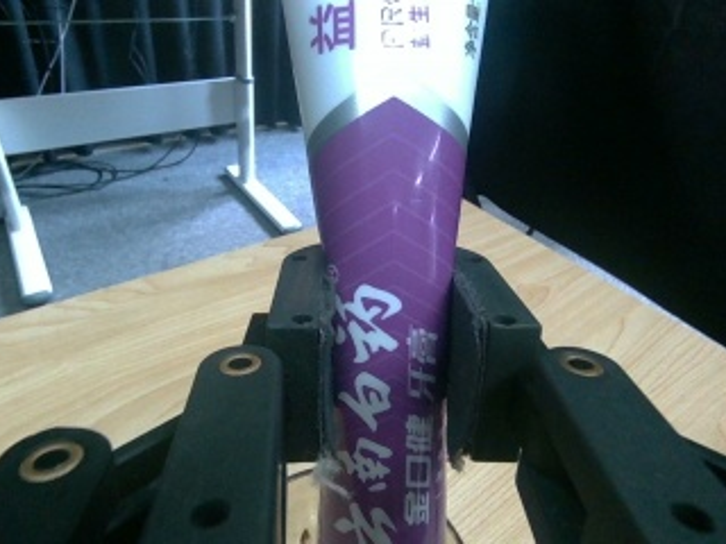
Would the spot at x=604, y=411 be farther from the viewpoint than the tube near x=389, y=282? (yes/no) No.
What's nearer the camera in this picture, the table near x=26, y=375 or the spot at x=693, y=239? The closer one is the table near x=26, y=375.
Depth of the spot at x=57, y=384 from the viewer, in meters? Its depth is about 0.303 meters.
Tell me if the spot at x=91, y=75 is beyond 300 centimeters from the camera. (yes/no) No.
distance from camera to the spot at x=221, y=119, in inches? Its depth is about 65.2 inches.
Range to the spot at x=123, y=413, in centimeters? 29.2 centimeters.
